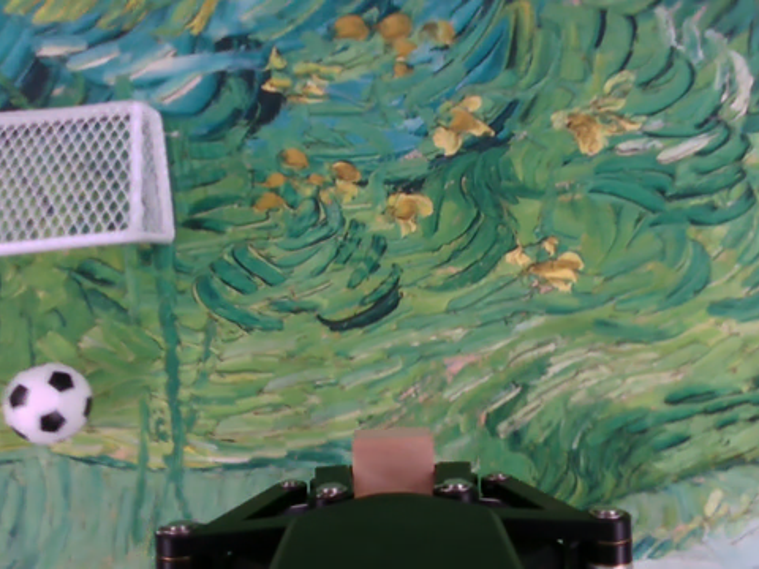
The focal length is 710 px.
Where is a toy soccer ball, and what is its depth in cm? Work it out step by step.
Location: (45, 402)
Opposite edges: (46, 364), (46, 444)
Apparent size = 444 - 364 = 80 px
Actual size ≈ 3.4 cm
Distance from the camera = focal length * actual size / apparent size = 710 * 3.4 / 80 = 30.2 cm
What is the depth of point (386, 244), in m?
0.34
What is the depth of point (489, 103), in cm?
34.4
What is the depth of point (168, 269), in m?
0.34
